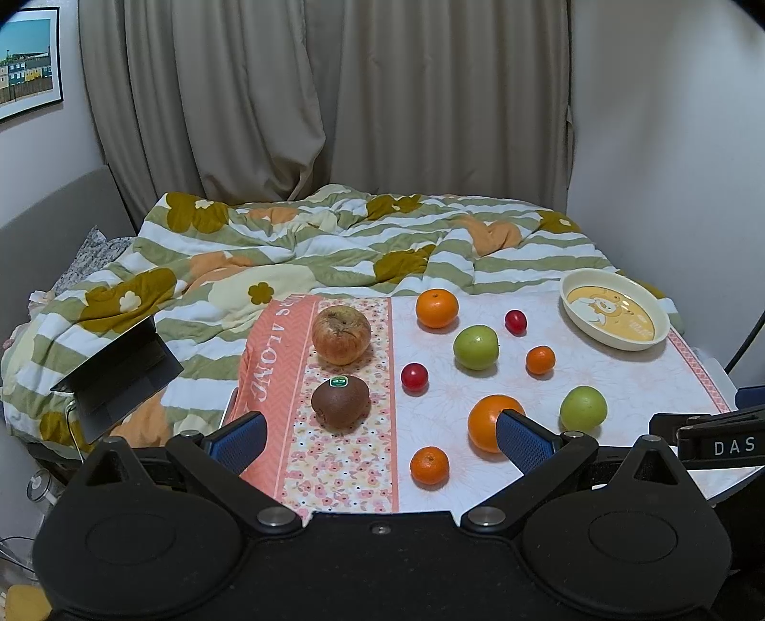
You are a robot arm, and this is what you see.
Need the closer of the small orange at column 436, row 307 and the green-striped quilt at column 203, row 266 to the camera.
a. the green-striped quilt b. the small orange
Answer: b.
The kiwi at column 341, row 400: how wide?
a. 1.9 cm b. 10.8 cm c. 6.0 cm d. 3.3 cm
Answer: c.
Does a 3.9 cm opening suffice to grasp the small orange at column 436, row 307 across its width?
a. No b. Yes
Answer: a.
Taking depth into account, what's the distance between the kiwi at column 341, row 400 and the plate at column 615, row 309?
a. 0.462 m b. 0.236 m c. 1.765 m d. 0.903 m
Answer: a.
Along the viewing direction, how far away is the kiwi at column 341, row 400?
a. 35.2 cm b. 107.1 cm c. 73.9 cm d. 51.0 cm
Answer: a.
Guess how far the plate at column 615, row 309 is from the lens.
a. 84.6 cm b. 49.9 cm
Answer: b.
